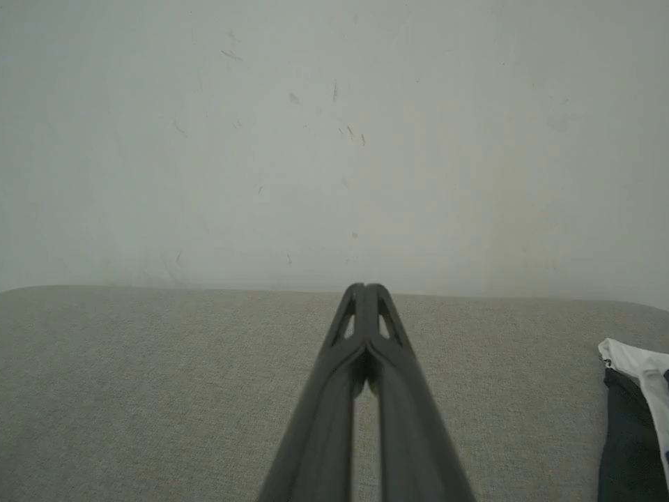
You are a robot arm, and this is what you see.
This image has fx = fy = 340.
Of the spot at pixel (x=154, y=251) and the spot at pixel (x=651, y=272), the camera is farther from the spot at pixel (x=154, y=251).
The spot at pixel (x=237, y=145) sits 56cm from the camera.
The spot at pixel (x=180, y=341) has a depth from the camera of 39cm.
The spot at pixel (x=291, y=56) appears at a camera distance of 48cm.
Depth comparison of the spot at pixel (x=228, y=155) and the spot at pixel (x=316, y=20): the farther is the spot at pixel (x=228, y=155).
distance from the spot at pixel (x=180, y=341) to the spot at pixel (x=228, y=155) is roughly 31cm
